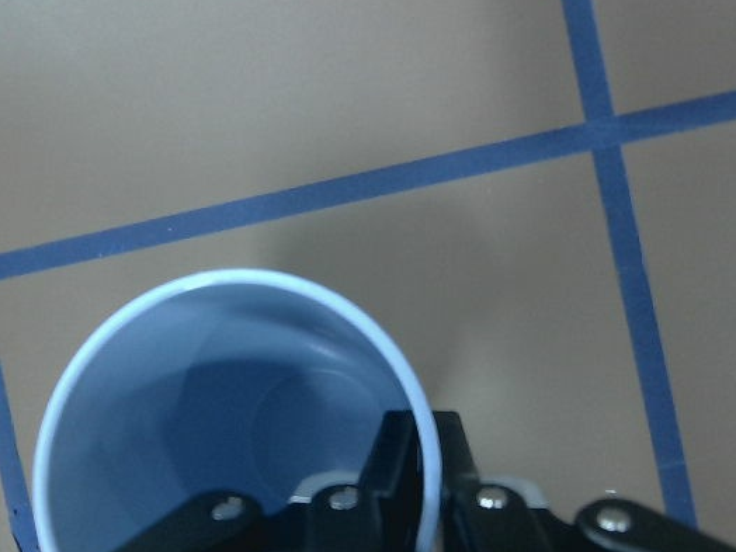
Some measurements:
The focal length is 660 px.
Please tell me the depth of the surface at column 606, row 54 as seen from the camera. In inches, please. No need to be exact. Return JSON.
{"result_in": 9}

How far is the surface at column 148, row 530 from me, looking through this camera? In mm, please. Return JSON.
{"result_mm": 103}

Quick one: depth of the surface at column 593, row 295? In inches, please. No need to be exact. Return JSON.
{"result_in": 9}

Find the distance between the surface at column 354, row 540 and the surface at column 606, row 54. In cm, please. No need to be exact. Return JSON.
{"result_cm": 19}

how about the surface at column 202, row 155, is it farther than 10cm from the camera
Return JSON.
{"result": true}

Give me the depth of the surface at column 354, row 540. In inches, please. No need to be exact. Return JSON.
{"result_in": 4}

